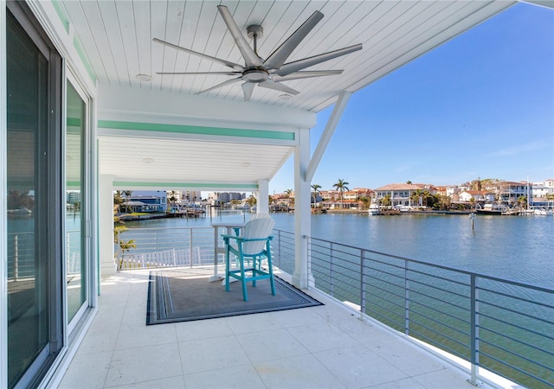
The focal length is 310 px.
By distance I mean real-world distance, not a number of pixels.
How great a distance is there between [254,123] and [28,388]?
353cm

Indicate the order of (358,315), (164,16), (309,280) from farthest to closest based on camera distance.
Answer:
(309,280) → (358,315) → (164,16)

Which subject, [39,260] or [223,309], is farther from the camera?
[223,309]

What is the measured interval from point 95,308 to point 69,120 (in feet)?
6.41

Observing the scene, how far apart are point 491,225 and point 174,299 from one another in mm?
18811

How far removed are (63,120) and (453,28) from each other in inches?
116

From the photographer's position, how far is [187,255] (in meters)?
6.91

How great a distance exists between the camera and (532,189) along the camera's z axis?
16.8 meters

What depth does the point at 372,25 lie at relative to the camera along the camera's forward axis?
7.61 feet

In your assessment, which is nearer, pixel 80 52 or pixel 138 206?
pixel 80 52

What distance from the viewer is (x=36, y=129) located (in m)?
1.79

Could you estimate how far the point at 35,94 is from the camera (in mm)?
1770

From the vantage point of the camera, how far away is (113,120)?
150 inches

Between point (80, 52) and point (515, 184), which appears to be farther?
point (515, 184)

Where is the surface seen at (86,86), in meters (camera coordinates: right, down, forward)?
(-1.77, -1.01, 2.90)

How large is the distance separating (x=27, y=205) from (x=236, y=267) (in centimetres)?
464

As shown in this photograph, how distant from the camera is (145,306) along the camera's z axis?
356cm

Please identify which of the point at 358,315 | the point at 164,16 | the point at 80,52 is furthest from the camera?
the point at 358,315

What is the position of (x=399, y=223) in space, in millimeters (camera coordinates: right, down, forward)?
(7925, 1876, 20062)

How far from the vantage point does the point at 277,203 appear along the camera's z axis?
1246cm

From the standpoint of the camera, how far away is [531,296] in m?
8.64

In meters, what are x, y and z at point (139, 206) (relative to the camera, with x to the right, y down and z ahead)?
(-9.54, 0.81, 21.56)

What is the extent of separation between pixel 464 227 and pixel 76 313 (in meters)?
19.5
